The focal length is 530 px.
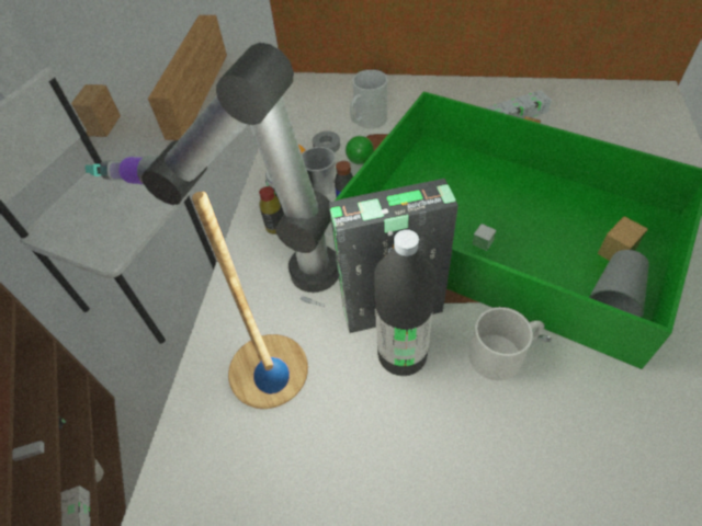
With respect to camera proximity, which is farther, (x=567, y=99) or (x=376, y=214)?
(x=567, y=99)

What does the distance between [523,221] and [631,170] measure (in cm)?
23.5

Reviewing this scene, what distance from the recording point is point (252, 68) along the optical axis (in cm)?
69.2

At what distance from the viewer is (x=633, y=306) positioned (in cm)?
93.3

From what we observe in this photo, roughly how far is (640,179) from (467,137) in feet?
1.219

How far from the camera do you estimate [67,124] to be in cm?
180.7

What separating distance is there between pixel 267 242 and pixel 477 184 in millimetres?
481

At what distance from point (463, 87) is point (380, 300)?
87.3 cm

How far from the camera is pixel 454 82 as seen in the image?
142.2 cm

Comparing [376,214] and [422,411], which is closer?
[376,214]

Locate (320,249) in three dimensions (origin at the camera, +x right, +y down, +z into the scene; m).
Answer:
(-0.055, -0.025, 0.963)

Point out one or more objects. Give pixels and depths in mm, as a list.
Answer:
- bottle (404, 306): 733 mm
- mug (369, 101): 1259 mm
- cup (319, 161): 1182 mm
- ball (271, 377): 601 mm

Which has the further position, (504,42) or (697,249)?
(504,42)

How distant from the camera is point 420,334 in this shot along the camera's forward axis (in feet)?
2.648

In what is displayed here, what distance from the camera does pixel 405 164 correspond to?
4.029 feet

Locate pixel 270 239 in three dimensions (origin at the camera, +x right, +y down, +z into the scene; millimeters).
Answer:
(-170, -50, 1115)

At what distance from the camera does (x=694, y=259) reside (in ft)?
3.345

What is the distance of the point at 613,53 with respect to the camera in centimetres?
133.2
